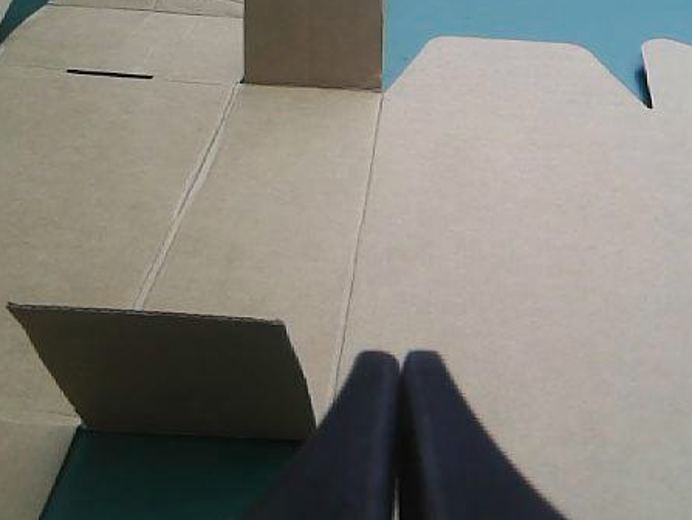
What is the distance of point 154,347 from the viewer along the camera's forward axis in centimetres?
26.9

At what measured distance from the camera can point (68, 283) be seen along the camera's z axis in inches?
14.75

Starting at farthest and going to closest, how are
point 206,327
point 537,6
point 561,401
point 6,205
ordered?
point 537,6 > point 6,205 > point 561,401 > point 206,327

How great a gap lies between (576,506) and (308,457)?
0.776ft

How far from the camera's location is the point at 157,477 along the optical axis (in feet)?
0.999

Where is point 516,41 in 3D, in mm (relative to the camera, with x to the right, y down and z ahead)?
(129, -166, 566)

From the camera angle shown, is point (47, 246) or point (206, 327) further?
point (47, 246)

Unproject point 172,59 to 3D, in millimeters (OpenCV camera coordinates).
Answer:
(-120, -139, 531)

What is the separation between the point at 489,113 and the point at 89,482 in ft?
1.059

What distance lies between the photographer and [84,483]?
30.2 cm

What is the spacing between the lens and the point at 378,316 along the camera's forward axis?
362 mm

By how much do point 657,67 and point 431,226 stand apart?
0.848 ft

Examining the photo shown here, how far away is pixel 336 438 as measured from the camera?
9.2 cm

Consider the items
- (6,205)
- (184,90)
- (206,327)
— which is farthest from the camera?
(184,90)

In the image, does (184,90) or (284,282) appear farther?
(184,90)

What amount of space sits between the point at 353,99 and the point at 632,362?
249 millimetres

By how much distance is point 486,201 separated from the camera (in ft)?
1.397

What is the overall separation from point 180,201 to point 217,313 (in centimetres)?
8.8

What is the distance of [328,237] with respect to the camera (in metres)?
0.400

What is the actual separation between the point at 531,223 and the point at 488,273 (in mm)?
49

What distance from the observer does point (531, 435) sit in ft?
1.039

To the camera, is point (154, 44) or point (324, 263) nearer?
point (324, 263)

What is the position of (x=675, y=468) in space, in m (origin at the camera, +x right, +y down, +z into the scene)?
(0.131, 0.083, 0.307)
